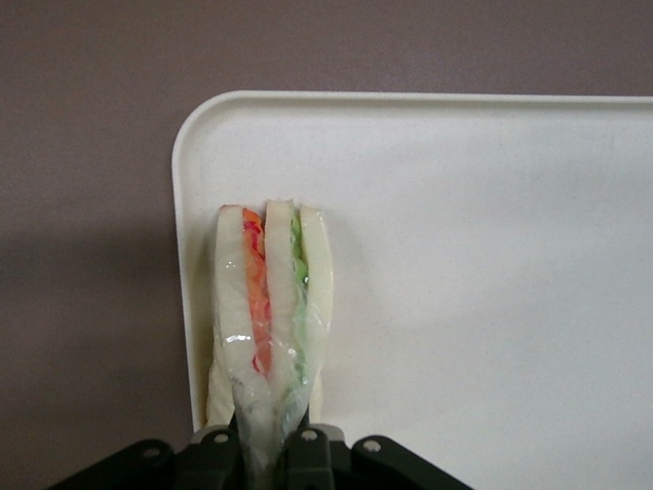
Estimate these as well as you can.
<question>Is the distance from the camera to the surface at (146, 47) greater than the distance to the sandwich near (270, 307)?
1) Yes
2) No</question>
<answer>1</answer>
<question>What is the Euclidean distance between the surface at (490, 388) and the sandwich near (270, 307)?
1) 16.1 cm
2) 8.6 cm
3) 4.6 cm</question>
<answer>1</answer>
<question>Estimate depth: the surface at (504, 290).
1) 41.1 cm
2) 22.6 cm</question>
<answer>2</answer>
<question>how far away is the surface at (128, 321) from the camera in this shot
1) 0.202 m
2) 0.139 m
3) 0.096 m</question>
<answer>1</answer>
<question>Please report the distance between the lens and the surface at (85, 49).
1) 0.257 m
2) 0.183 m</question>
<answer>2</answer>
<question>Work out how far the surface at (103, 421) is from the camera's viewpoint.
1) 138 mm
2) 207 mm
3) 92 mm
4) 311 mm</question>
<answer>2</answer>
